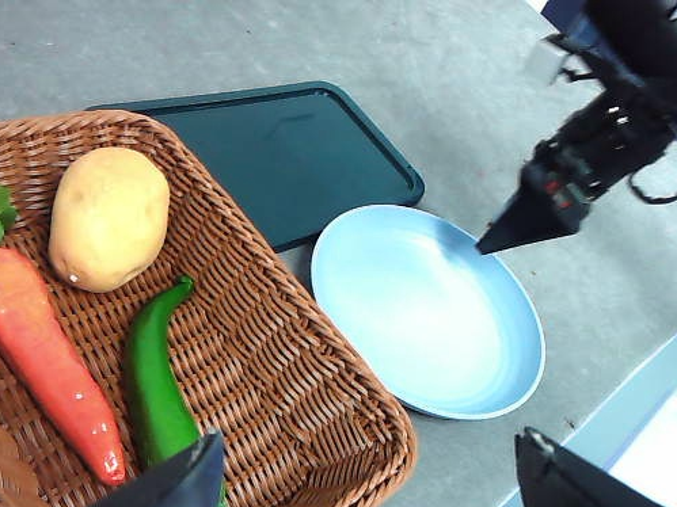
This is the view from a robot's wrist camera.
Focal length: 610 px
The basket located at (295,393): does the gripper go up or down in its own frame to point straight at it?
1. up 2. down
2
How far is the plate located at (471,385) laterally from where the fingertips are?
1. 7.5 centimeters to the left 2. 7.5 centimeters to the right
2
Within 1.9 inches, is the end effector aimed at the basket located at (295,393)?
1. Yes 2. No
2
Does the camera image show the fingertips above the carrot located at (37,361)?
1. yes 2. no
2
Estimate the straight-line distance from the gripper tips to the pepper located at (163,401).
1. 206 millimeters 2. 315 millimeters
1
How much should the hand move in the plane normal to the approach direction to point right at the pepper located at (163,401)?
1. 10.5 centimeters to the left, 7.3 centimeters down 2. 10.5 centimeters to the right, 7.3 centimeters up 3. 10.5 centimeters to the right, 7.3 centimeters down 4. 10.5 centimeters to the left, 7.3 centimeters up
1
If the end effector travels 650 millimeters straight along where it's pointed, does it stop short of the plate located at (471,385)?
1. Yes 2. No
2
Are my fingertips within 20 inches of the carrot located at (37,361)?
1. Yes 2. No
1
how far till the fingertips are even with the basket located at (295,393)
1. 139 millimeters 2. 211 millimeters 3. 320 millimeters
2
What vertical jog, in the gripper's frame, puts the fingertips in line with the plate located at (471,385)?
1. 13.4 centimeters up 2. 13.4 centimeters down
2
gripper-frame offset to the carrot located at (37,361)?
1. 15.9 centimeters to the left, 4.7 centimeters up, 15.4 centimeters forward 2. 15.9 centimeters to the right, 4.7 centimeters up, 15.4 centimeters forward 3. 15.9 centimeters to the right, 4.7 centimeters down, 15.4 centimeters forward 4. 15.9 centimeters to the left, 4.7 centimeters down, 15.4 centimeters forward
4
